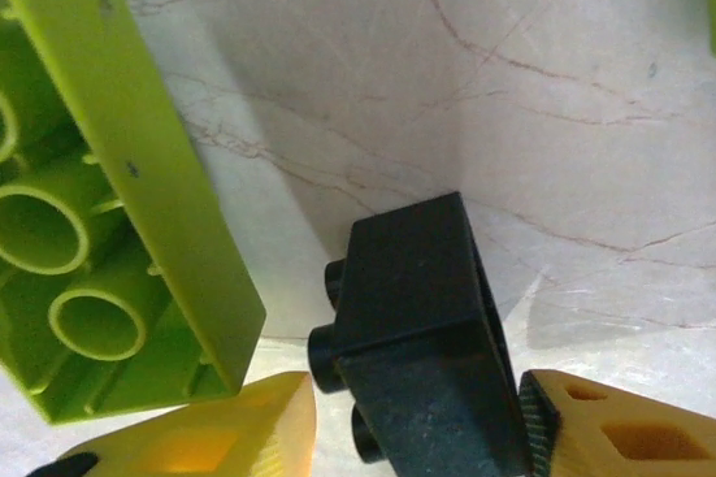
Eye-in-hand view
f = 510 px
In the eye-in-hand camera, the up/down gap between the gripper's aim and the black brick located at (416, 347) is 3cm up.
